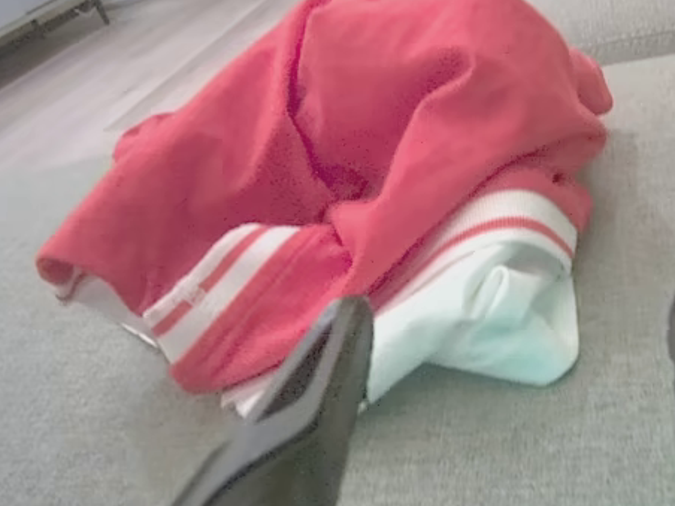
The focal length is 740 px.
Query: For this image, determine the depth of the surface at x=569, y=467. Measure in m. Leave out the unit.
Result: 0.177
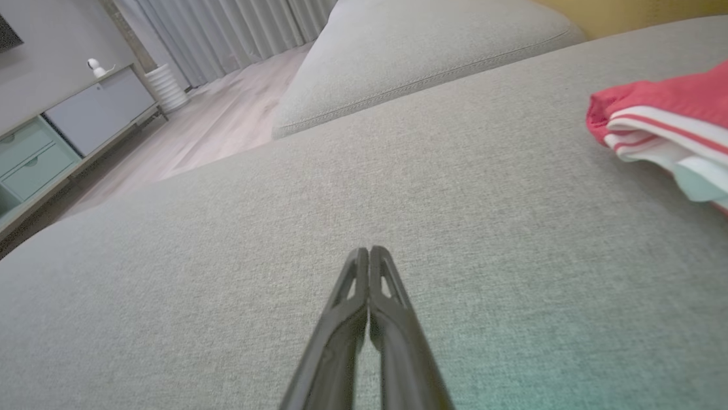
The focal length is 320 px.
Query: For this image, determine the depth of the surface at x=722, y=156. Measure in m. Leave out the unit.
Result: 0.117
